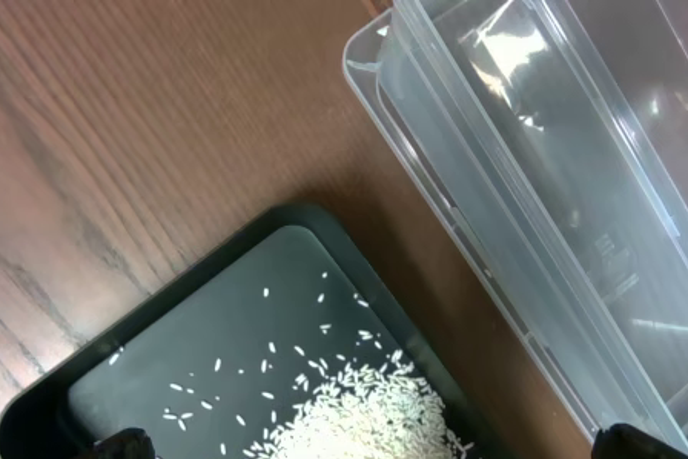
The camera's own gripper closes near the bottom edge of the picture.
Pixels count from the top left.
Measured from the fingertips, the black tray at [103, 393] is 0.228 metres away.
